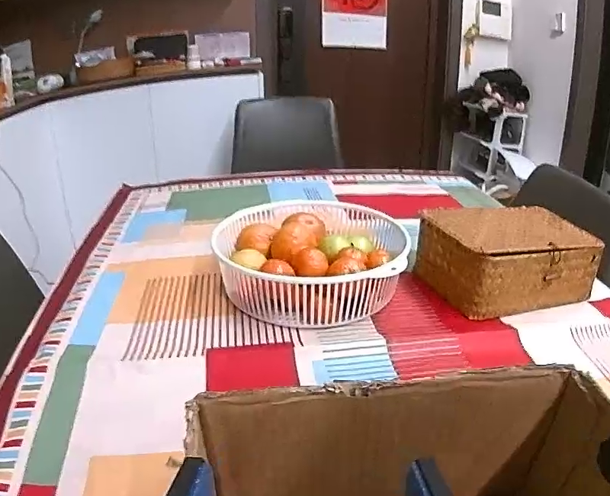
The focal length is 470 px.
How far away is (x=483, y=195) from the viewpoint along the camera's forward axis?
1.064m

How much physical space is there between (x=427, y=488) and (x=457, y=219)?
1.878 ft

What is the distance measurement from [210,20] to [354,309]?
1875 mm

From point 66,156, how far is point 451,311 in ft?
5.918

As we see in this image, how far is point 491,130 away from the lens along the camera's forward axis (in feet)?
6.945

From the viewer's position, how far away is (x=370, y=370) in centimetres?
47.3

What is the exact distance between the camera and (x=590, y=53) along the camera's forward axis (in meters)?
1.584

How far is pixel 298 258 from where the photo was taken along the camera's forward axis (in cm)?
55.1

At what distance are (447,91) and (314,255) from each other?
2.037 m

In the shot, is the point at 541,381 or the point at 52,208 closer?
the point at 541,381

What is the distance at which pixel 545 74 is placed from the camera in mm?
1889

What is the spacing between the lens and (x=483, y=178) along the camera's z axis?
2155 mm

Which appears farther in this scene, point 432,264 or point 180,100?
point 180,100

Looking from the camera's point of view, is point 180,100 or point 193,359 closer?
point 193,359

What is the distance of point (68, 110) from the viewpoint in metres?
1.750

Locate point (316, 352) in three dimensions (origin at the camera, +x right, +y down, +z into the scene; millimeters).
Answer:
(13, 114, 502)

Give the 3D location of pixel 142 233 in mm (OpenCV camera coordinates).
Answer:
(-299, -36, 839)

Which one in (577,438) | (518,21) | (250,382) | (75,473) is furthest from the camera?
(518,21)

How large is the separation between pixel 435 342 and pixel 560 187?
60.2 centimetres

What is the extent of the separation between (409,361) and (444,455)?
0.749 feet

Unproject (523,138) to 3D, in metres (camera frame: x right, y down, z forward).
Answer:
(1.059, -0.586, 2.113)

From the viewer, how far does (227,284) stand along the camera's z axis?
1.902 ft

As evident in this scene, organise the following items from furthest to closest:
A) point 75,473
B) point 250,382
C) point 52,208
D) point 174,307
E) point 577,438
point 52,208 → point 174,307 → point 250,382 → point 75,473 → point 577,438
